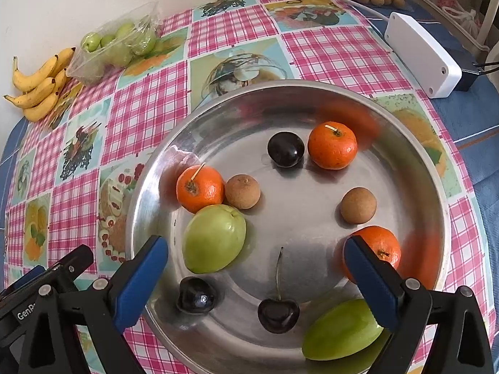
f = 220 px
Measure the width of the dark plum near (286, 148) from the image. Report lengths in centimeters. About 2.6 cm.
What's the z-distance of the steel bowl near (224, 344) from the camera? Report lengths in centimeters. Close to 12.2 cm.
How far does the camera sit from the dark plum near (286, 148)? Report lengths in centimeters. Approximately 15.5 cm.
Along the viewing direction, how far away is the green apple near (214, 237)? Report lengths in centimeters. It's 12.7 cm away.
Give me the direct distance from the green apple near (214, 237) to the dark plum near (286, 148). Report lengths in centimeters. About 7.9 cm apart.
